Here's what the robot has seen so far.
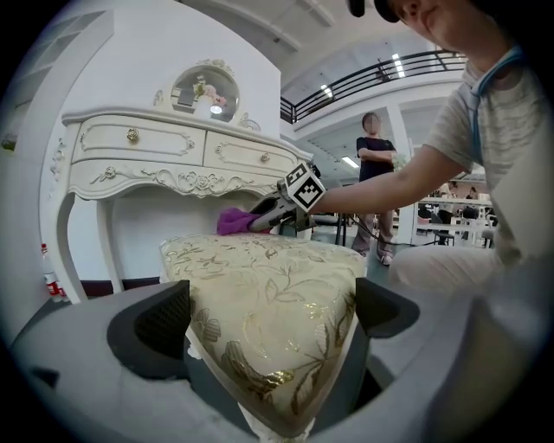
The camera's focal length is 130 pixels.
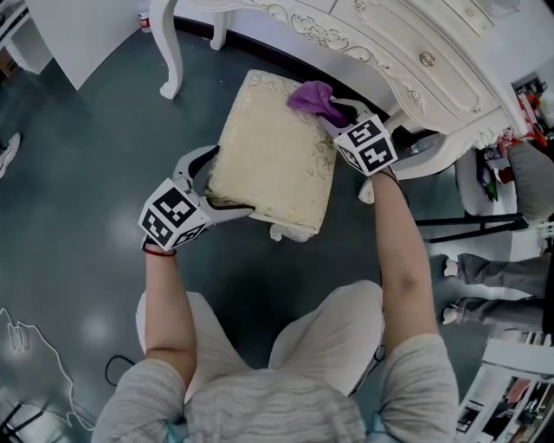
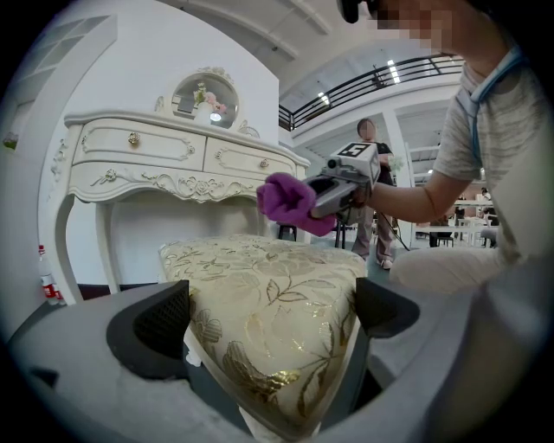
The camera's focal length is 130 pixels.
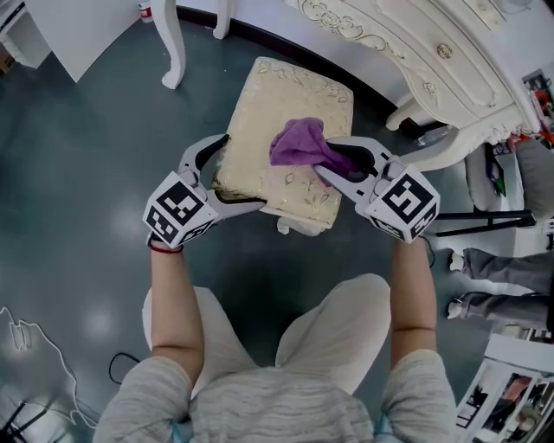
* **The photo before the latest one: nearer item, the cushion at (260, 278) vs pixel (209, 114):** the cushion at (260, 278)
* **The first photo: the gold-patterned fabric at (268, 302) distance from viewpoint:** 3.1 in
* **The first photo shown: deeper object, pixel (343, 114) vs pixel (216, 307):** pixel (343, 114)
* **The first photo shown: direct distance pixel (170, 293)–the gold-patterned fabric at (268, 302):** 2.6 in
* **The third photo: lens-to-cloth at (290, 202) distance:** 5.4 in
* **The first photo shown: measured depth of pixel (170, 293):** 2.6 in
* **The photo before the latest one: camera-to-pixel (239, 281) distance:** 4.1 in
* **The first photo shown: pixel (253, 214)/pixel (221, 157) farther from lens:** pixel (221, 157)
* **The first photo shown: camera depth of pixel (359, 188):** 10.7 in
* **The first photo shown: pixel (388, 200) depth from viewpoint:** 9.7 in
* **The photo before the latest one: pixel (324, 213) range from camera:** 7.3 in
